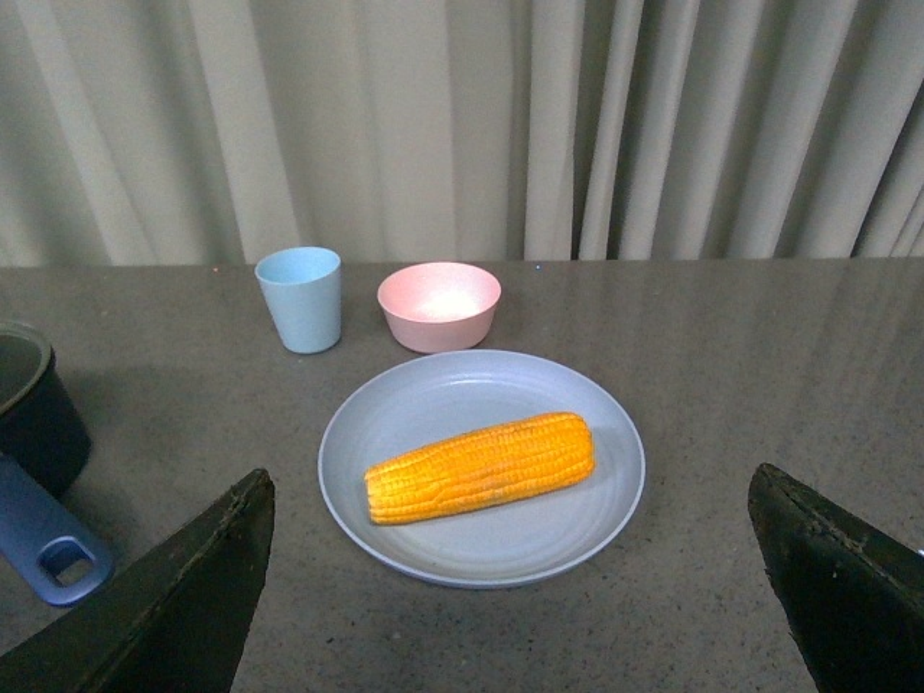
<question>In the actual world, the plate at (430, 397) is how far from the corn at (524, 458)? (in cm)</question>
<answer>~13.0 centimeters.</answer>
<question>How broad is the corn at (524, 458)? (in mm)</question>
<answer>~48 millimeters.</answer>
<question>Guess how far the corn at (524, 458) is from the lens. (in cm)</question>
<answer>~37.0 centimeters.</answer>
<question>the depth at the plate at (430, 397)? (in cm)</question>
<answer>~47.7 centimeters.</answer>
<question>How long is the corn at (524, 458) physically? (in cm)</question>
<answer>~15.0 centimeters.</answer>
